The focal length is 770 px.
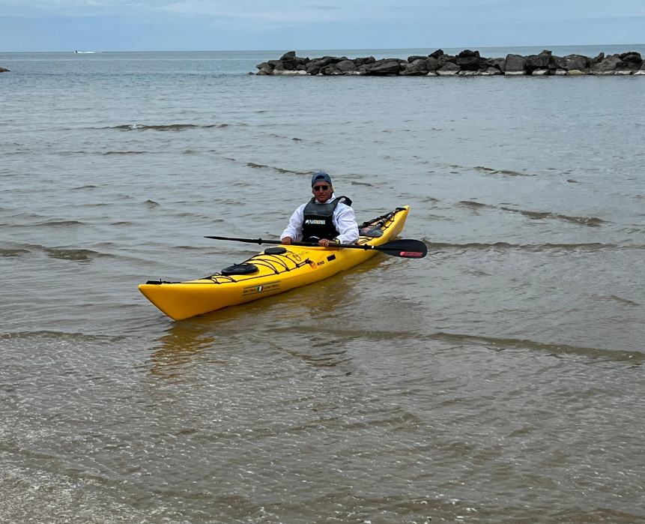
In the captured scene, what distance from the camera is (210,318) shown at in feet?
24.7

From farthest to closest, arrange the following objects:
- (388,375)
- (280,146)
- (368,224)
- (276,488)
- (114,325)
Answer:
(280,146) → (368,224) → (114,325) → (388,375) → (276,488)

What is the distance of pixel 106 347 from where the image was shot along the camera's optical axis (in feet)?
22.0

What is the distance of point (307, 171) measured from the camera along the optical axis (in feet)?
57.3

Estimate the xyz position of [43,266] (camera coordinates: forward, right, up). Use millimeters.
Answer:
(9398, -3394, -55)

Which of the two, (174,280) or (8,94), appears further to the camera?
(8,94)

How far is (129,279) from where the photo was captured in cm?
888

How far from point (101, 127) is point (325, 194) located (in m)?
20.5

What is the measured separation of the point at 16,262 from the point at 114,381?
4367 millimetres

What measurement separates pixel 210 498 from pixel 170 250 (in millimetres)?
6234

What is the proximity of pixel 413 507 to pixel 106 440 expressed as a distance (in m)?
2.05

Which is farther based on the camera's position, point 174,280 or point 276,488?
point 174,280

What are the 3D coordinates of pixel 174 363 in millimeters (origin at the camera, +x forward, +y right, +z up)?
(6324, -1216, -835)

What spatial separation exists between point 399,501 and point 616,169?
14.1 metres

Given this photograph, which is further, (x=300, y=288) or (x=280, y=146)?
(x=280, y=146)

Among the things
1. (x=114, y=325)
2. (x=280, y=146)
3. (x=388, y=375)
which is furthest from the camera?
(x=280, y=146)

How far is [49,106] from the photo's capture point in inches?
1471

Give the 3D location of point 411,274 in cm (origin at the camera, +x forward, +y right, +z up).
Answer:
(927, 107, -15)

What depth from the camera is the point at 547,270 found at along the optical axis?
361 inches

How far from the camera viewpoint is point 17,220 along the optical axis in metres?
12.0

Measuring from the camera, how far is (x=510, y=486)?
4418 mm

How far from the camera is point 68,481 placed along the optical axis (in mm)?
4449

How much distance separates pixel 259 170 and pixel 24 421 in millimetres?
12748
